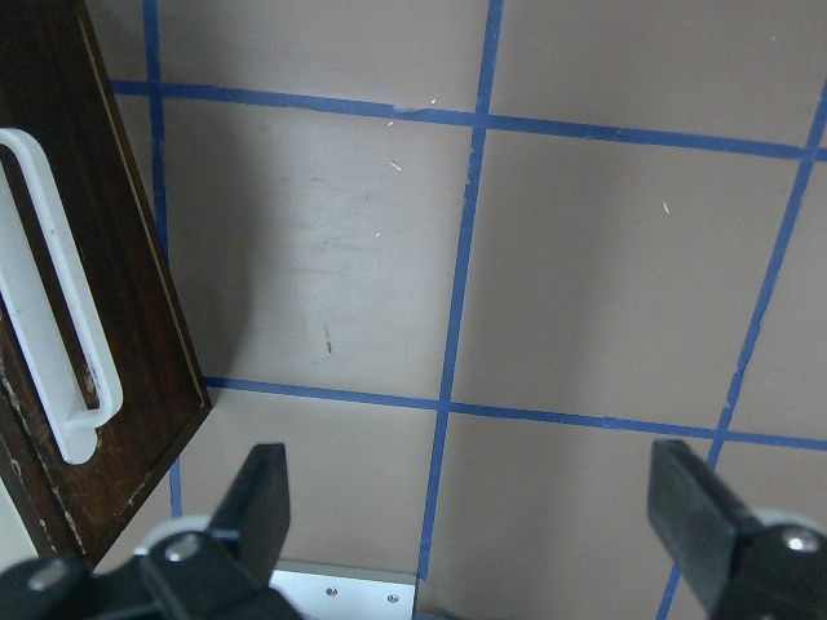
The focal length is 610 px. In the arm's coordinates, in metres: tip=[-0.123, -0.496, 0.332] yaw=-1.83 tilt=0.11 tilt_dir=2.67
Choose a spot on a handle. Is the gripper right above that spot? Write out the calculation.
Handle: pixel (73, 423)
Going straight down, the gripper lands at: (457, 227)
Error right in the image ≈ -0.216 m
Error up in the image ≈ -0.076 m
Image right, in the arm's axes = (cos(yaw), sin(yaw)) = (cos(-1.83), sin(-1.83)) = (-0.256, -0.967)
Image up, in the arm's axes = (-sin(yaw), cos(yaw)) = (0.967, -0.256)
Move = error right * image right + error up * image up = -0.216 * (-0.256, -0.967) + (-0.076) * (0.967, -0.256) = (-0.018, 0.228) m
Goal = tip + move = (-0.123, -0.496) + (-0.018, 0.228) = (-0.141, -0.268) m
Distance to move = sqrt((-0.018)^2 + 0.228^2) = 0.229 m
Lined up (within 0.02 m)? 0.229 >= 0.02, so no
